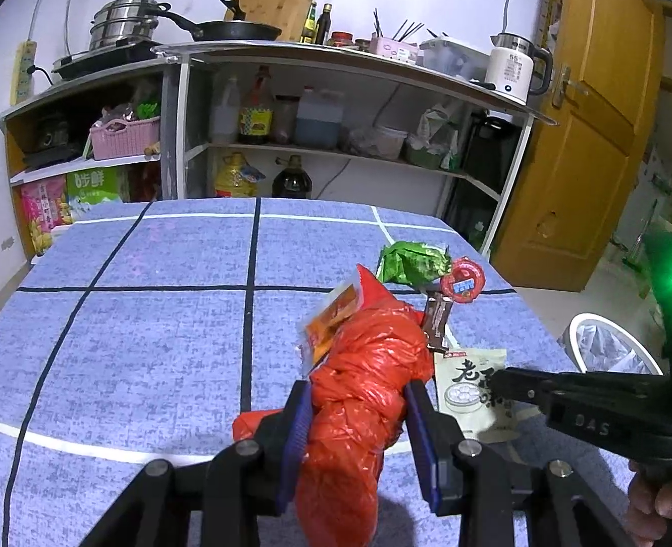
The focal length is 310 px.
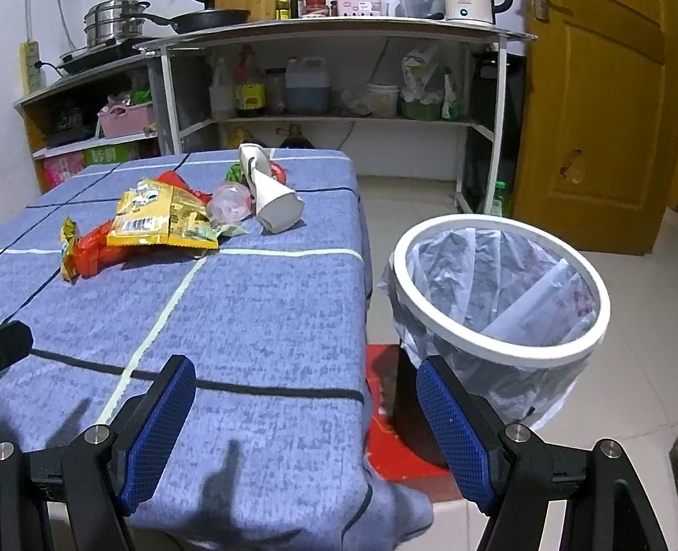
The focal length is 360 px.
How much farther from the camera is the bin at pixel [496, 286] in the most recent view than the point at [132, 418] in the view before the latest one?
314 mm
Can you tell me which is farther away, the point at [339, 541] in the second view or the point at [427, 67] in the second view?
the point at [427, 67] in the second view
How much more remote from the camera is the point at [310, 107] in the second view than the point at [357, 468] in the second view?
1030 mm
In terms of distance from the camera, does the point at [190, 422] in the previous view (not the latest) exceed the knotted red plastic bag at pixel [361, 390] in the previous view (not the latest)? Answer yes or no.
yes
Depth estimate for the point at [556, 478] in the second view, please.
61 mm
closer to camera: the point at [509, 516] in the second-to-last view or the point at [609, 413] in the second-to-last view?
the point at [509, 516] in the second-to-last view
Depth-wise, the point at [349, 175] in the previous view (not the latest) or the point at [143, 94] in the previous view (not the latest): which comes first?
the point at [143, 94] in the previous view (not the latest)
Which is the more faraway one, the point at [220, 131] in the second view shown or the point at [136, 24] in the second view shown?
the point at [220, 131] in the second view shown
